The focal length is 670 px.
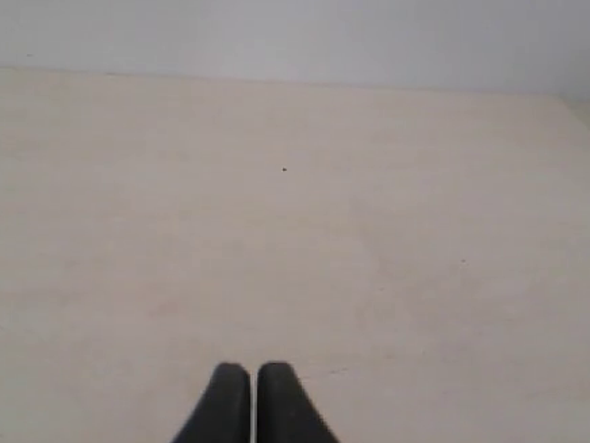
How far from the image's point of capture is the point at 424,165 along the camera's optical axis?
0.56 metres

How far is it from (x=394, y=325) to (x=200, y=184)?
191 mm

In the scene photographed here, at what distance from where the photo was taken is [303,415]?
0.10 meters

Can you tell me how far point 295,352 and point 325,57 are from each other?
0.39 metres

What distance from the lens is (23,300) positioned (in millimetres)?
378

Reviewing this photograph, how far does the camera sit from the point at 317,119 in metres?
0.62

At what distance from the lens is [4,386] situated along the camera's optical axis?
1.069ft

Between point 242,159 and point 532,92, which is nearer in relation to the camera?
point 242,159

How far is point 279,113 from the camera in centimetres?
62.1

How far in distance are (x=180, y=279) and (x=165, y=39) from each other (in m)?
0.32

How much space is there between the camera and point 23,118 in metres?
0.56

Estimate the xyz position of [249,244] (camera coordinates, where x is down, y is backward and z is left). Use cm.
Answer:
(1.5, -44.6, 3.1)

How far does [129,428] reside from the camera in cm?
31.4

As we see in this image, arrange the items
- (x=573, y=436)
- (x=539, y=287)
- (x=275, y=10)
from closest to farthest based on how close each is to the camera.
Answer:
1. (x=573, y=436)
2. (x=539, y=287)
3. (x=275, y=10)

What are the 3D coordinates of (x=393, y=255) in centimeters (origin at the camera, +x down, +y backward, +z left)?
(2.3, -45.4, -6.6)

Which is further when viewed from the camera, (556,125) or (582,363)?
(556,125)

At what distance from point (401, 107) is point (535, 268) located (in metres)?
0.26

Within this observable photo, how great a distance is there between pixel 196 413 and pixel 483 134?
0.57 metres

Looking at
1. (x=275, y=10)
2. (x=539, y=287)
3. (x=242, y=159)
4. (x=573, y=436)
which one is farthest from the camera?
(x=275, y=10)

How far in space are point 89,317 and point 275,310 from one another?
0.11 m

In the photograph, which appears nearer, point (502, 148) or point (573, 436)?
point (573, 436)

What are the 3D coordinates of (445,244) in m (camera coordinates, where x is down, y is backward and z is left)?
(0.016, -0.472, -0.105)

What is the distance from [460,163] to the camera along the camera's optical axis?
0.58 meters
